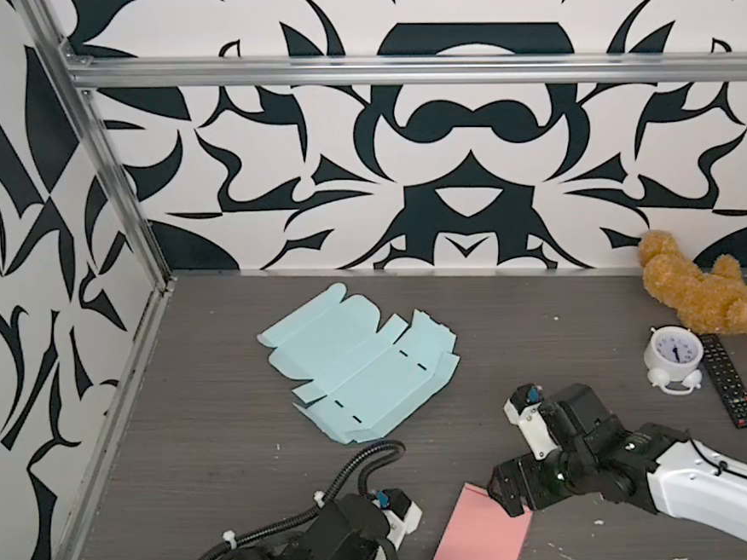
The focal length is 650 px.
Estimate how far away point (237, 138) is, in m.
1.063
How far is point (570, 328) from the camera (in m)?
1.147
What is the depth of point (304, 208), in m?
1.162
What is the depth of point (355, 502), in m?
0.621
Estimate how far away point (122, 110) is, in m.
1.026
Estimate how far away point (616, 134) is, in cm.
107.0
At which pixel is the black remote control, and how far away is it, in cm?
(744, 412), 103.8 cm
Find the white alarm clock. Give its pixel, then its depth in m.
(674, 353), 1.090 m
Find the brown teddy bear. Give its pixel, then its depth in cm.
(720, 297), 108.8 cm
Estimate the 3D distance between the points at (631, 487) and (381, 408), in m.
0.488
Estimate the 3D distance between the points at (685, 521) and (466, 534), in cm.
34.4
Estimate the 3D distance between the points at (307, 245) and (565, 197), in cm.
49.5
